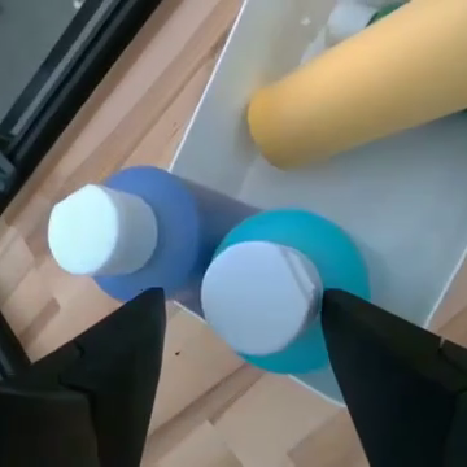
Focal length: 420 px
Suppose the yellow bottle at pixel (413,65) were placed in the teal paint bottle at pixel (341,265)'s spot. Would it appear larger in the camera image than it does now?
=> yes
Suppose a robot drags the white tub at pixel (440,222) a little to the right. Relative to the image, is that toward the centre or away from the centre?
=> away from the centre
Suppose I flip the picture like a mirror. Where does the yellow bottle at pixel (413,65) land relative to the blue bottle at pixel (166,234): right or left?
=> left
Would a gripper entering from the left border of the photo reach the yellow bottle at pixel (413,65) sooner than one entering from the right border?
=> no
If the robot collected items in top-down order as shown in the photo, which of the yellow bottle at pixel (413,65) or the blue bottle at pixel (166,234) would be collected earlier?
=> the yellow bottle
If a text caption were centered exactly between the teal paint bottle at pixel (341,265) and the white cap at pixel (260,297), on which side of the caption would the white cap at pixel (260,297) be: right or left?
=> left
